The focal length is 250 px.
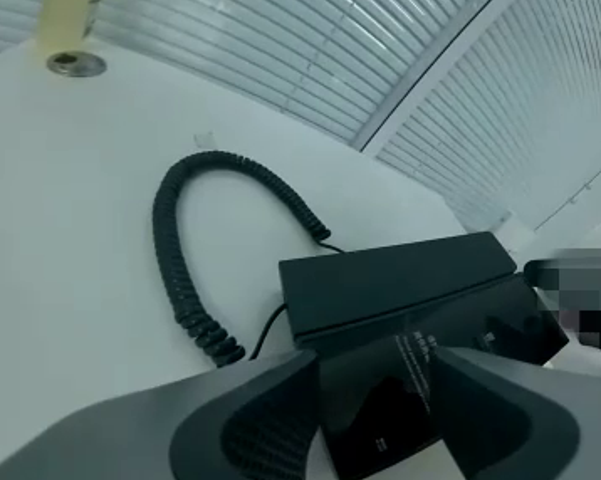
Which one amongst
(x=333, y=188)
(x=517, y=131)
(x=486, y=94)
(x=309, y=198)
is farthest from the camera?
(x=517, y=131)

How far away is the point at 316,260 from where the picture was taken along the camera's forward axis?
15.4cm

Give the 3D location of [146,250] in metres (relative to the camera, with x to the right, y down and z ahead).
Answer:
(-0.090, 0.007, 0.146)

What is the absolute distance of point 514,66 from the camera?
340 millimetres

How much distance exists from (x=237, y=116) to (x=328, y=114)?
197mm

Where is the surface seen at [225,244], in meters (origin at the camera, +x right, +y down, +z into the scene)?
(-0.051, 0.003, 0.176)

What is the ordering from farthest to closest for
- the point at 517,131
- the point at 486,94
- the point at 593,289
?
the point at 517,131
the point at 486,94
the point at 593,289

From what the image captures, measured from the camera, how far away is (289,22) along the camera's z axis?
0.31 meters

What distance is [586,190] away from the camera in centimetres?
69.8

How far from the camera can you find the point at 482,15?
0.25 m

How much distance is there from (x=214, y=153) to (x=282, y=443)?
8.02 inches

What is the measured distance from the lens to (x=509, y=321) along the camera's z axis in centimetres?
13.0

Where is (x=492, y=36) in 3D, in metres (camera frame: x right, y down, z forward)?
(0.334, -0.394, 0.301)

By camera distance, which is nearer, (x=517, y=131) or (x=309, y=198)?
(x=309, y=198)

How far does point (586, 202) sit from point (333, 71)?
1.43 m

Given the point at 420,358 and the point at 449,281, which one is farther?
the point at 449,281

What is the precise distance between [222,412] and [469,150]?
68.6 cm

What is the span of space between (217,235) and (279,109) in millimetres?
322

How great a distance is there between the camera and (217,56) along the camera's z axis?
13.12 inches

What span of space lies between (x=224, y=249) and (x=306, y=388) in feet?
0.37

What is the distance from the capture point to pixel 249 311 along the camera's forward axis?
15.4 centimetres

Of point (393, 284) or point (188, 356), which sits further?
point (393, 284)

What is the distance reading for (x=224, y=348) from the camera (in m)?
0.12
